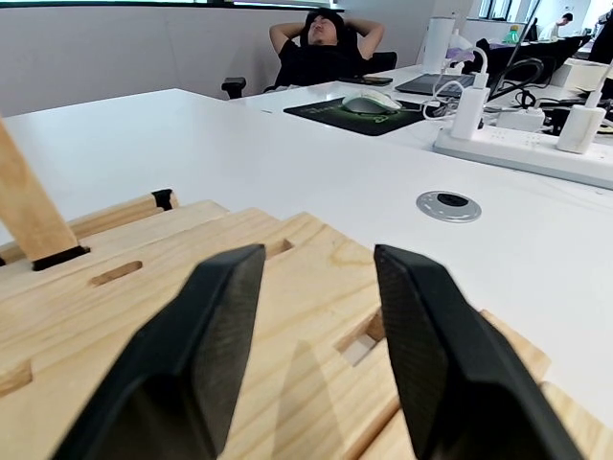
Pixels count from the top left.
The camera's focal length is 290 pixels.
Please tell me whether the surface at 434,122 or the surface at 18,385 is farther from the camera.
surface at 434,122
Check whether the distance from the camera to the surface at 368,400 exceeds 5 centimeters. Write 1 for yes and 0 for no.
1
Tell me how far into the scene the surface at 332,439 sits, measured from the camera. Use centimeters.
10
